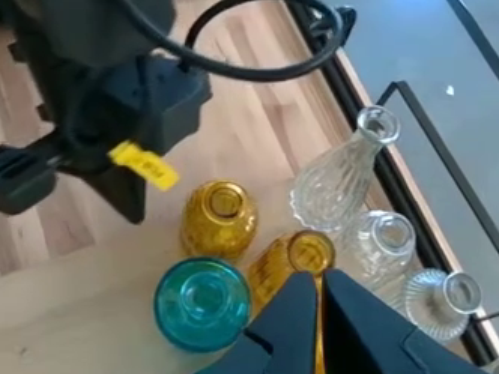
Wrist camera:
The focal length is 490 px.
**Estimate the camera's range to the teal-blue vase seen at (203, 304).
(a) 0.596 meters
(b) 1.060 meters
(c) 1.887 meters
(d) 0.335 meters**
d

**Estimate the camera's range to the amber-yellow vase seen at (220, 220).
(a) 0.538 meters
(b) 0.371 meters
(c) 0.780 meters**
b

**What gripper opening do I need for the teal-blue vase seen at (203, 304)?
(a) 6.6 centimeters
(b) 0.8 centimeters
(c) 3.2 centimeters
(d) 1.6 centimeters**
a

